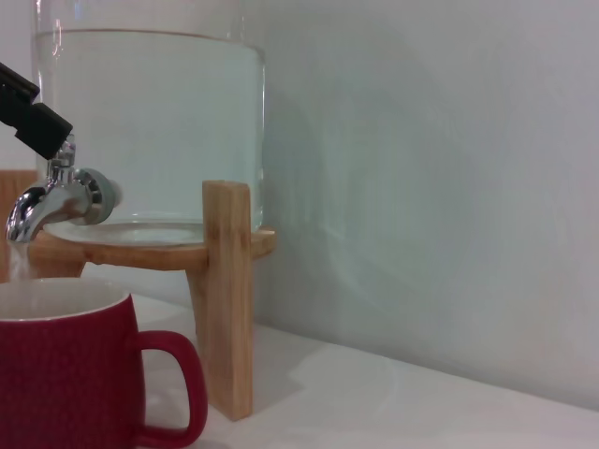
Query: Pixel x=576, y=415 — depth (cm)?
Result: 37
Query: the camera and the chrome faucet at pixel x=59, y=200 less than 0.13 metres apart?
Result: No
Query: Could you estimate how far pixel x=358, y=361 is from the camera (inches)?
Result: 18
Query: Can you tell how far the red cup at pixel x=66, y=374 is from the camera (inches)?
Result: 10
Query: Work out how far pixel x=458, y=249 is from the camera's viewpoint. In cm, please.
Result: 42
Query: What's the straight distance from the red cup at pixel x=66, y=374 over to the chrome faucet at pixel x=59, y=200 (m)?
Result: 0.10
